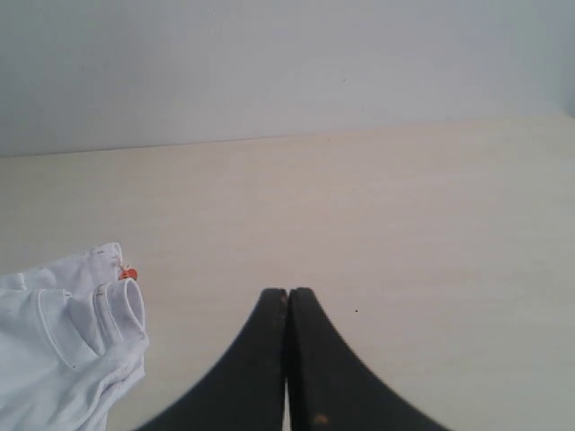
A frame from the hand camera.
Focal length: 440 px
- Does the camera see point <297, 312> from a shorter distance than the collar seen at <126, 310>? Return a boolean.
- true
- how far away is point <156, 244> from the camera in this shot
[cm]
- It's roughly 46 cm from the lens.
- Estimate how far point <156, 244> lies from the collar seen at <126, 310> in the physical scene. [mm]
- Around 105 mm, point to point.
